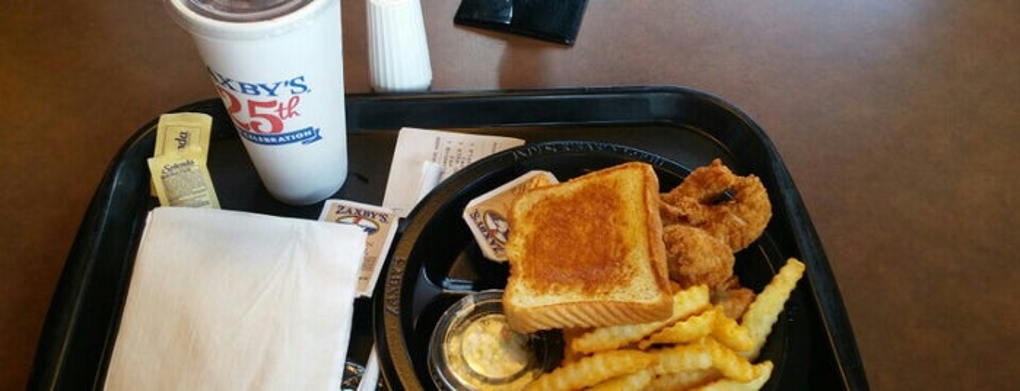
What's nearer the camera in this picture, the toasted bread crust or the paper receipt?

toasted bread crust

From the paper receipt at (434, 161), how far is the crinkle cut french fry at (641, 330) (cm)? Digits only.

22

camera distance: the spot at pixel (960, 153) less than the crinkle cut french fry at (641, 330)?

No

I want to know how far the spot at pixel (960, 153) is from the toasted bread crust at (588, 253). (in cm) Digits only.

35

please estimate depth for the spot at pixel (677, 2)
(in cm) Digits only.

89

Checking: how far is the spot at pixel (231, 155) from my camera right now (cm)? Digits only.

72

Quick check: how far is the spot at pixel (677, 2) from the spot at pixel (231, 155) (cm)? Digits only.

42

